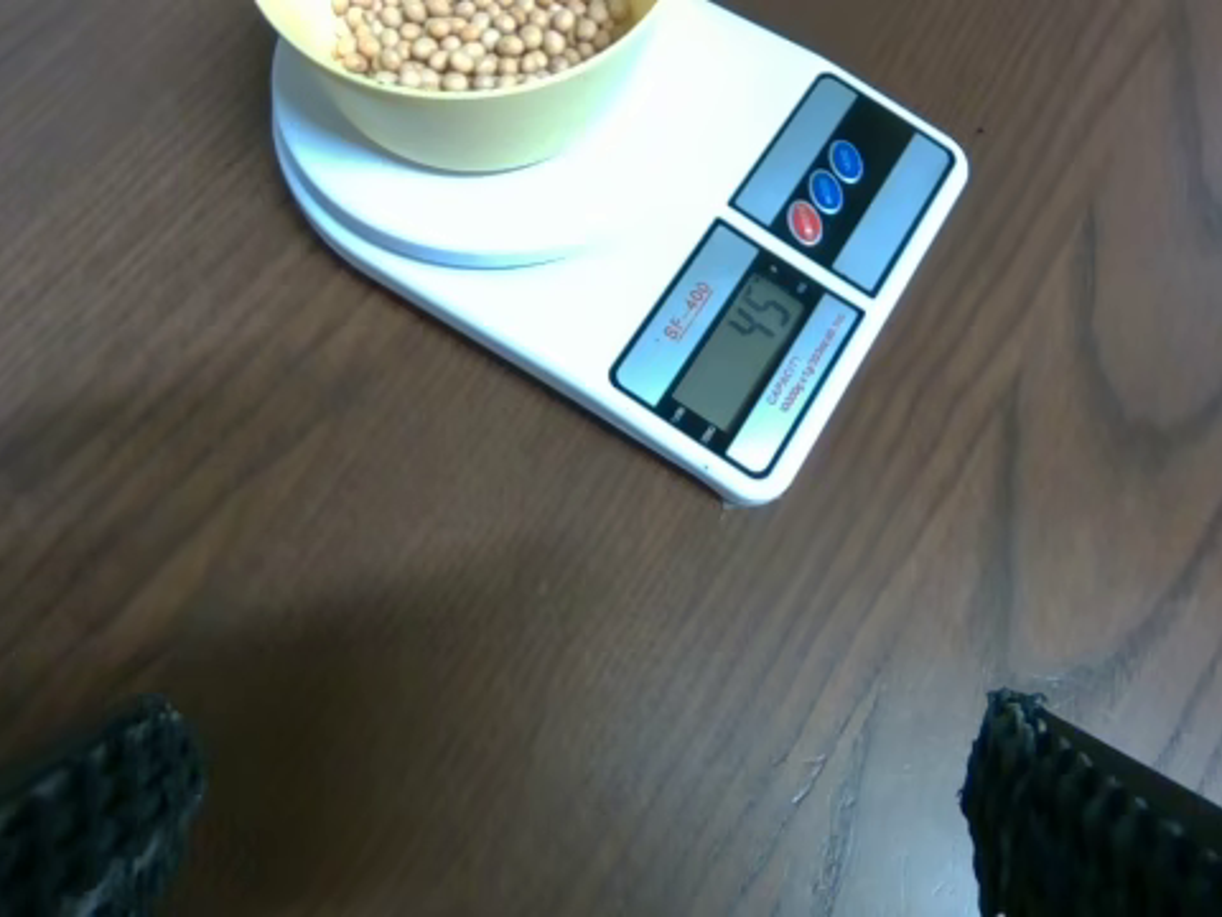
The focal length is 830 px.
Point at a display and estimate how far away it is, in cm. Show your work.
Pixel: (752, 334)
Endpoints: (712, 334), (770, 371)
Apparent span = √((770 − 712)² + (371 − 334)²) = 69 px
True span ≈ 2.1 cm
Distance = focal length × true span ÷ apparent span = 830 × 2.1 ÷ 69 = 25.3 cm
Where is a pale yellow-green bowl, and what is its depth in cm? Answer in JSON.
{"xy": [497, 128], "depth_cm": 21.5}
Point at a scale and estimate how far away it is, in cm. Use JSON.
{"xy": [678, 266], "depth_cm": 25.4}
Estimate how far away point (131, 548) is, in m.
0.243
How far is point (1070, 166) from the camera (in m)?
0.298
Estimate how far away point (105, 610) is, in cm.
23.6
